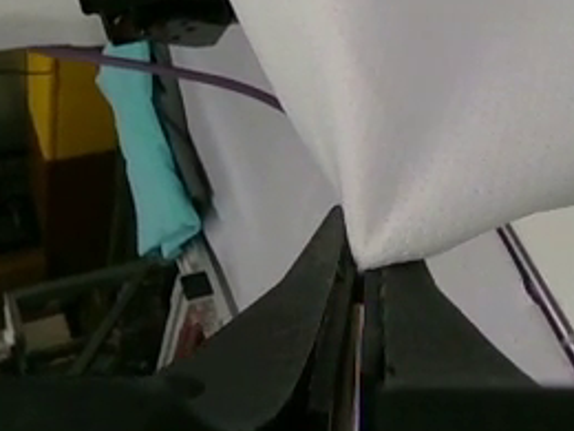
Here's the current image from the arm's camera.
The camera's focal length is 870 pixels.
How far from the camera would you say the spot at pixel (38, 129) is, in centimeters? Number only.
377.2
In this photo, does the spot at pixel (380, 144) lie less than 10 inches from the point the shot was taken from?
Yep.
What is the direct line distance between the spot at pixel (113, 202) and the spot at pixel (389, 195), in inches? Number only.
165.3
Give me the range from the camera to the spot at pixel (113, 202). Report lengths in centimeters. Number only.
424.0
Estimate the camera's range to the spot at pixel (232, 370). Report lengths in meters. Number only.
0.080
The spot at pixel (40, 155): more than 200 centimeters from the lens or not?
Yep.
